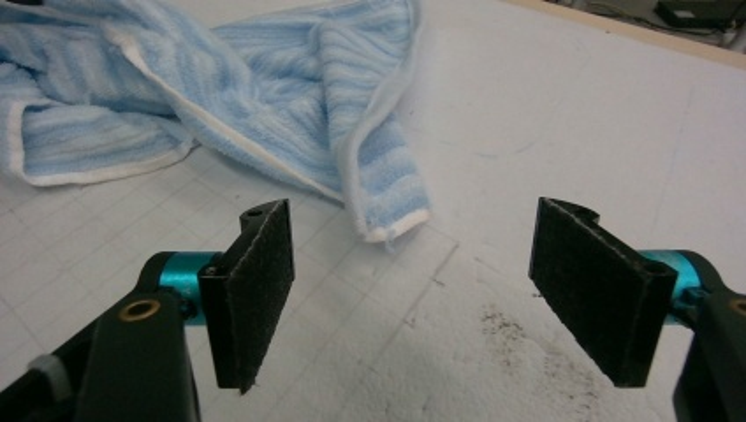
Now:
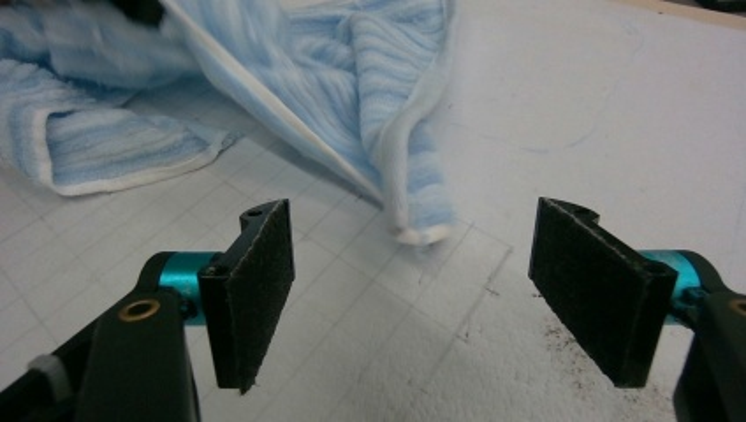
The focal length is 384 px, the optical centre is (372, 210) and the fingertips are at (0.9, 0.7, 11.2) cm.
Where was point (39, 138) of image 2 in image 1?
[14, 128]
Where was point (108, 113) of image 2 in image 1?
[85, 109]
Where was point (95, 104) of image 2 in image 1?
[72, 101]
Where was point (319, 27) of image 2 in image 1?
[291, 33]
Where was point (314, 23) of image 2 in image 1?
[286, 29]
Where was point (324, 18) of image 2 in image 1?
[296, 25]
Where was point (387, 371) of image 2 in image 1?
[340, 352]
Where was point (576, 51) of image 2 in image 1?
[530, 64]
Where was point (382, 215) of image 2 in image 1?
[344, 213]
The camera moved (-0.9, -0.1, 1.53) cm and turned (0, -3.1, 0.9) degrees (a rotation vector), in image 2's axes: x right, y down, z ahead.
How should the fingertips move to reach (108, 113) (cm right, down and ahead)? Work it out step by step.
Match in image 1: (85, 109)
Lens distortion: small
Corrected for the turn = (85, 109) rotated by (0, 3.1, -0.9) degrees = (115, 117)
Parallax in x = 115 − 108 = 7 px, too small to triangulate
Estimated depth ≈ 21.7 cm
Right of the camera ≈ -15.1 cm
Down from the camera ≈ -5.6 cm
Offset = (right, down, depth) − fingertips = (-15.1, -5.6, 21.7) − (0.9, 0.7, 11.2) = (-16.0, -6.3, 10.5) cm
Would closing now pinch that exact spot? no
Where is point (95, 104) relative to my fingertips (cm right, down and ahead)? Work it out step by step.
Match in image 1: (72, 101)
Lens distortion: small
Corrected for the turn = (72, 101) rotated by (0, 3.1, -0.9) degrees = (103, 110)
Parallax in x = 103 − 95 = 8 px, too small to triangulate
Estimated depth ≈ 22.3 cm
Right of the camera ≈ -16.3 cm
Down from the camera ≈ -6.2 cm
Offset = (right, down, depth) − fingertips = (-16.3, -6.2, 22.3) − (0.9, 0.7, 11.2) = (-17.2, -6.9, 11.1) cm
Would closing now pinch that exact spot? no
